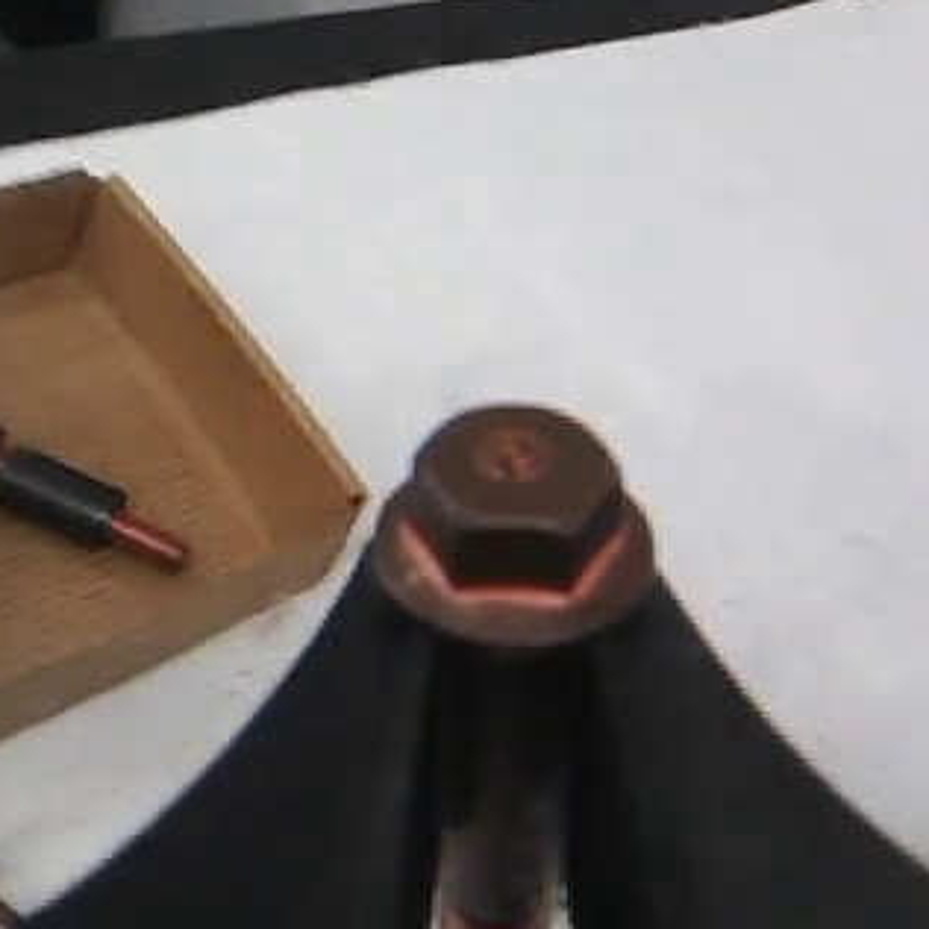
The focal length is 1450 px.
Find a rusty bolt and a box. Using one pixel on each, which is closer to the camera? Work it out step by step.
Rusty bolt: at (510, 539), depth ≈ 9.6 cm
Box: at (39, 301), depth ≈ 48.6 cm
Comparison: 9.6 < 48.6
Closer to the camera: rusty bolt
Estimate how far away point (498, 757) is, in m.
0.103
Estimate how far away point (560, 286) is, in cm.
57.6
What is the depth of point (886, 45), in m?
0.824
